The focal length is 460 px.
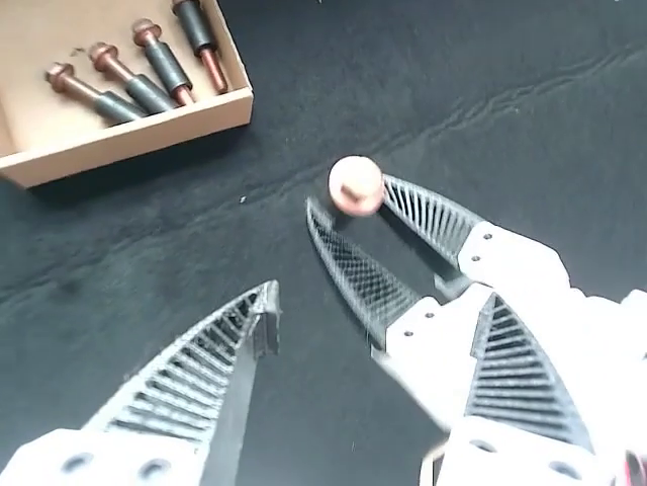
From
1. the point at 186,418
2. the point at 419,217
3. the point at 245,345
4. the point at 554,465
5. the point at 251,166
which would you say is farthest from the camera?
the point at 251,166

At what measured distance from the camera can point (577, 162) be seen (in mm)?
378

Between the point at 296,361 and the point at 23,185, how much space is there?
20.3 cm

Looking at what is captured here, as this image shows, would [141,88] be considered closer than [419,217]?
No

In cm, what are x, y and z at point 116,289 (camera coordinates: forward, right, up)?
(29.6, -13.4, -2.9)

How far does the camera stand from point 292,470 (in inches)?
11.39

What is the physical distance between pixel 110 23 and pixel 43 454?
1.102 ft

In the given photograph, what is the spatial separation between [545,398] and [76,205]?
305 millimetres

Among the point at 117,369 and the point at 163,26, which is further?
the point at 163,26

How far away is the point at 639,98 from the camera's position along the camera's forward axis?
0.405 meters

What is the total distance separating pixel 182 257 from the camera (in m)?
0.308

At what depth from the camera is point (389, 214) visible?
191 millimetres

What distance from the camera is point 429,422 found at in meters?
0.310

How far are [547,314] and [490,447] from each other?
0.272 ft

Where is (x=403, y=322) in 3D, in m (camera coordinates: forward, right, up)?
(0.160, 0.028, -0.028)

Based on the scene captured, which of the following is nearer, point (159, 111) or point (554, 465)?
point (554, 465)

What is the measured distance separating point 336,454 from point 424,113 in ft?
0.848

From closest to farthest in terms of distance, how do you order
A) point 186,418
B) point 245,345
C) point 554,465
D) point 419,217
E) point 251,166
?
point 554,465, point 186,418, point 245,345, point 419,217, point 251,166

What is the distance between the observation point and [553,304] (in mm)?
147

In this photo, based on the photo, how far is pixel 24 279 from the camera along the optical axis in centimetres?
28.8

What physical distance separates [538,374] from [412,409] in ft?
0.784

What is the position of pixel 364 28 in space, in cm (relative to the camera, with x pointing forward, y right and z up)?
(37.2, 3.3, 17.4)

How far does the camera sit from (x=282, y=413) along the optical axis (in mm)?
296
